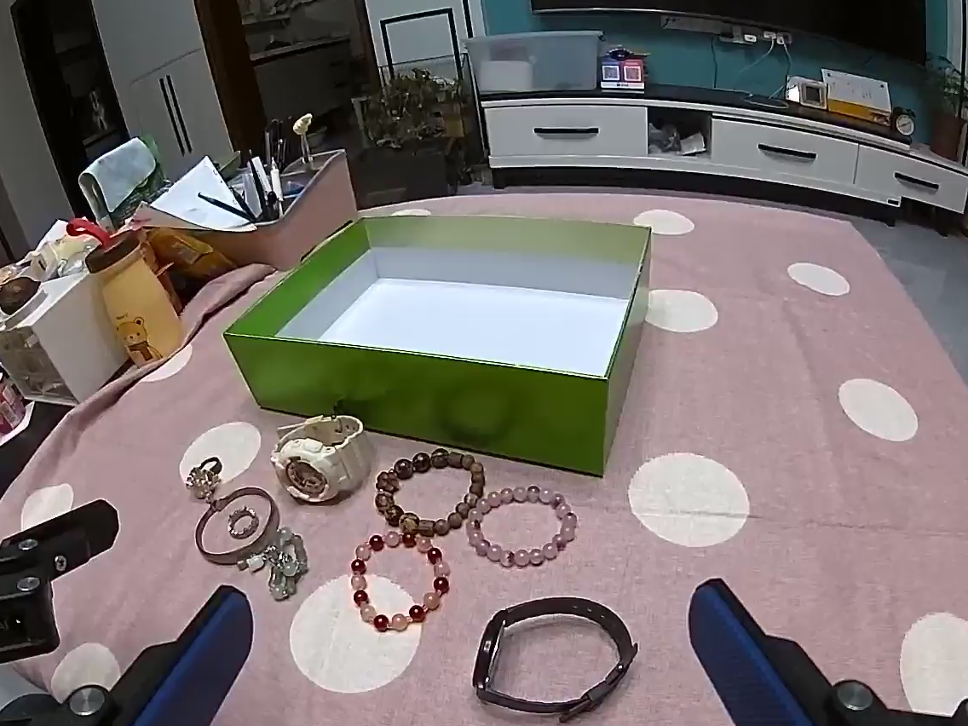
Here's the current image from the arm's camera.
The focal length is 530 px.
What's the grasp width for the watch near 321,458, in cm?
6.2

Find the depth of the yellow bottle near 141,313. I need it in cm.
45.2

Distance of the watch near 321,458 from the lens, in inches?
11.8

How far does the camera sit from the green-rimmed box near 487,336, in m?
0.422

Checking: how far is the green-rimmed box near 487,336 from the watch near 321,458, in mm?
185

